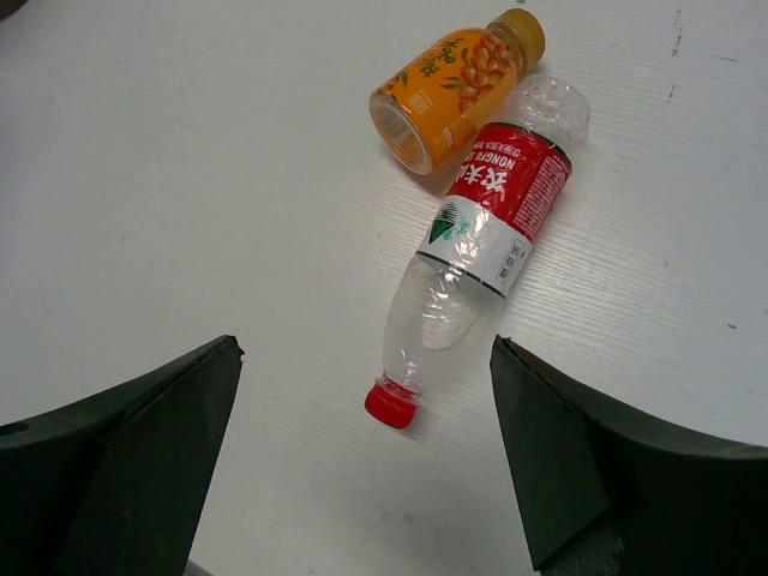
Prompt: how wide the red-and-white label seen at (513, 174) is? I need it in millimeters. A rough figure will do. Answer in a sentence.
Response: The red-and-white label seen at (513, 174) measures 57 mm across.

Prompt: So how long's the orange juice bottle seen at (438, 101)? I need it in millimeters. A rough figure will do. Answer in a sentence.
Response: Along its longest axis, the orange juice bottle seen at (438, 101) measures 125 mm.

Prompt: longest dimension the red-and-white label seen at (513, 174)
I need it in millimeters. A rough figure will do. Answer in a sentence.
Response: Lengthwise, the red-and-white label seen at (513, 174) comes in at around 87 mm.

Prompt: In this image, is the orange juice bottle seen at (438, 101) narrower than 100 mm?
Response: yes

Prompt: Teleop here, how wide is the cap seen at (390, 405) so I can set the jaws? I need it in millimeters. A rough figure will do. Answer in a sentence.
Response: A gripper closing on the cap seen at (390, 405) needs an opening of about 31 mm.

